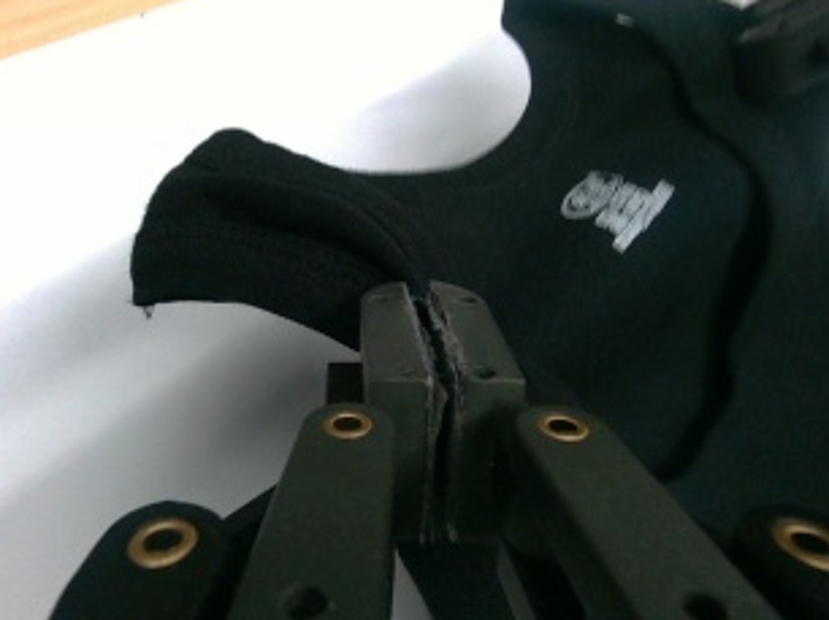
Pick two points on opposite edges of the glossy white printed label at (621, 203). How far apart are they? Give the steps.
Actual size ~ 2.2 cm
Opposite edges: (585, 179), (651, 222)
Size in pixels = sqrt((651 - 585)**2 + (222 - 179)**2) = 79 px
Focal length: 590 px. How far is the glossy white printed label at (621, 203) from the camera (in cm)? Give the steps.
Distance = focal length * actual size / size in pixels = 590 * 2.2 / 79 = 16.4 cm
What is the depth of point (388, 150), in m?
0.266
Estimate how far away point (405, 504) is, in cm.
8.2
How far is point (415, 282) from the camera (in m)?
0.109
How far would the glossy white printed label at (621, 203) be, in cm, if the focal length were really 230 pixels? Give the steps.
Distance = focal length * actual size / size in pixels = 230 * 2.2 / 79 = 6.4 cm
